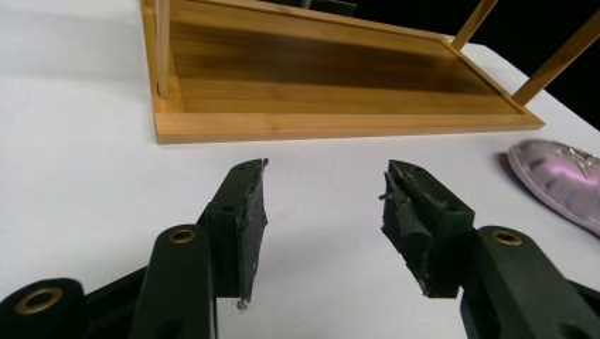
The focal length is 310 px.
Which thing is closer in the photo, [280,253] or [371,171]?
[280,253]

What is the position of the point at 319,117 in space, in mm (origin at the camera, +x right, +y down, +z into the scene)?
(17, -42, 253)

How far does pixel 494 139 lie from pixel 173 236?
37.9 cm

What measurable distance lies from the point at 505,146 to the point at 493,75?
212 millimetres

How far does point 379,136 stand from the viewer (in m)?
0.28

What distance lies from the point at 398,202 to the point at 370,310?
10.2 centimetres

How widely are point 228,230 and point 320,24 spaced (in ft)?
1.27

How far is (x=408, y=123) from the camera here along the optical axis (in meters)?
0.29

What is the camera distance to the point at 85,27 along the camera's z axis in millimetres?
253

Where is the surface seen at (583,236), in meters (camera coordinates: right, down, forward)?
(0.259, 0.062, 0.277)

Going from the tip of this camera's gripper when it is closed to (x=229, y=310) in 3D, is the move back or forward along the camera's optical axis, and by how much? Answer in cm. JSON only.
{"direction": "forward", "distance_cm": 3.3}

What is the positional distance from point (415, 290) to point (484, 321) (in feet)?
0.42

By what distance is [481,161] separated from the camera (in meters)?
0.31

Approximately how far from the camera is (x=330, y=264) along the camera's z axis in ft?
0.58

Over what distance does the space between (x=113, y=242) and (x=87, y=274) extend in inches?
0.70

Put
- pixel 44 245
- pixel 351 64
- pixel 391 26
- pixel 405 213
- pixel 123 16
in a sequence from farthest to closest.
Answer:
pixel 391 26, pixel 351 64, pixel 123 16, pixel 44 245, pixel 405 213

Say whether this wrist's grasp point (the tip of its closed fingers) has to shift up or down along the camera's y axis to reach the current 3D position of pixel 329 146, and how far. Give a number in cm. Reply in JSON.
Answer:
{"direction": "up", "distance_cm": 2.5}

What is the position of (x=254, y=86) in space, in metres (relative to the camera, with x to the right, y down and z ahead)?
(-0.038, -0.070, 0.260)

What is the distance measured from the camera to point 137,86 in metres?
0.23

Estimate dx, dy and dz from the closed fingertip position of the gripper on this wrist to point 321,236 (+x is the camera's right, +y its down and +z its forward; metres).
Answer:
(0.004, 0.035, 0.076)

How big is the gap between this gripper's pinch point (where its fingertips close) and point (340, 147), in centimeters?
14.3

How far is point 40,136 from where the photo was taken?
0.570 feet

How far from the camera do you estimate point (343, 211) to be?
0.681 feet

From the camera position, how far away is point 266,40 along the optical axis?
323 mm

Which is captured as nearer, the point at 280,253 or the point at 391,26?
the point at 280,253

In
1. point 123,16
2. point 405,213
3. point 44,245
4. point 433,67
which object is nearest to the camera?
point 405,213
